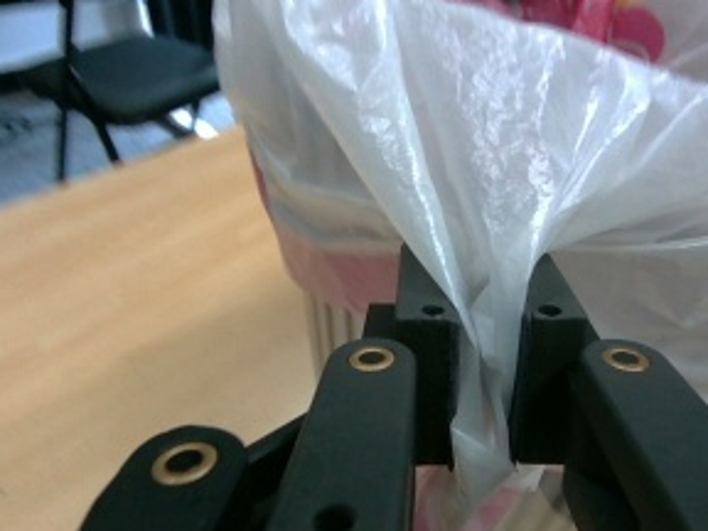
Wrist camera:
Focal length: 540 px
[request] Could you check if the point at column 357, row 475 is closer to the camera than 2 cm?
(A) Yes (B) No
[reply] (B) No
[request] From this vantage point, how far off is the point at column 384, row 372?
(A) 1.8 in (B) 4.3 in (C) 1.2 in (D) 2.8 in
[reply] (D) 2.8 in
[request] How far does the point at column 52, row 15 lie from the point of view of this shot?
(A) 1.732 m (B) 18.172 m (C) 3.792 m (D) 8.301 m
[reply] (A) 1.732 m
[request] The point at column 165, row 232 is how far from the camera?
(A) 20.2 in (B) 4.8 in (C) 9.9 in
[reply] (A) 20.2 in
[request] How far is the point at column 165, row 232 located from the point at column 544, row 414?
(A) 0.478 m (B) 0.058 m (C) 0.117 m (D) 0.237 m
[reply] (A) 0.478 m
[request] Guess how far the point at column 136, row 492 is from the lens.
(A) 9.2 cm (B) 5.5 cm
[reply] (B) 5.5 cm
